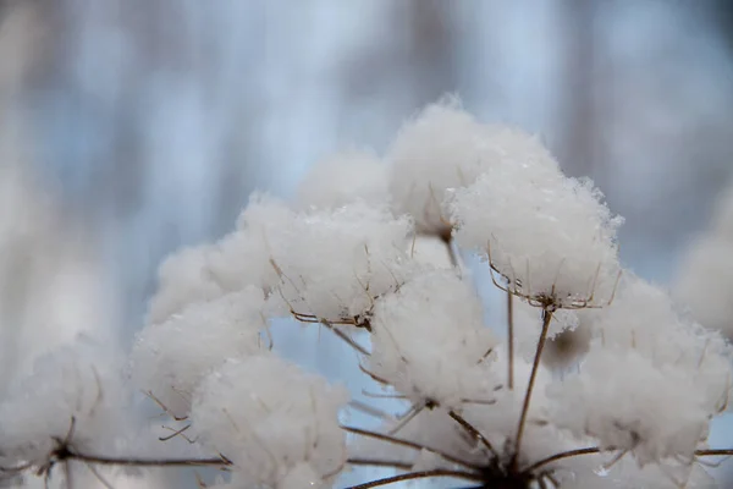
Q1. The white snow cap at column 539, row 226 — how long is it, in cm?
A1. 2.2 centimeters

Q2. What is the true 3D distance from the thin twig at column 148, row 461 to the plant stem at column 532, row 383, in cm?
A2. 5.6 centimeters

Q3. Estimate depth: the thin twig at column 148, row 461. Measure in cm.
A3. 17.1 centimeters

Q4. Give your best guess for how wide the thin twig at column 148, row 461 is. Measure in cm.
A4. 0.1 centimeters

